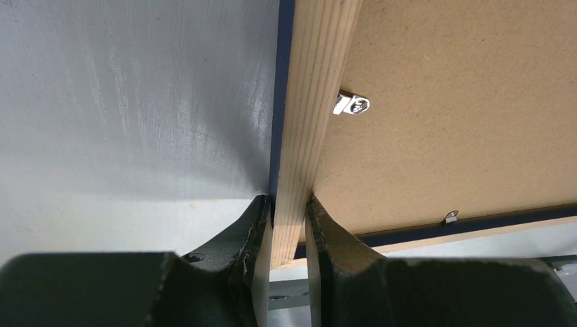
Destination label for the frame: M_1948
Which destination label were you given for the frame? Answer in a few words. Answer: M_1948
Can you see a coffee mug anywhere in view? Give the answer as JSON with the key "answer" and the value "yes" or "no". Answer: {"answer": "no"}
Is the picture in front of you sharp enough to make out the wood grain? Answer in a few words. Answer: Yes, the grain is clear
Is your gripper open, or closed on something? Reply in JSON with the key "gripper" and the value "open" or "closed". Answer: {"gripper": "closed"}
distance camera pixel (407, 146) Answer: 12.6 cm
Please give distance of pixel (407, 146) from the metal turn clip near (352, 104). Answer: 4.0 cm
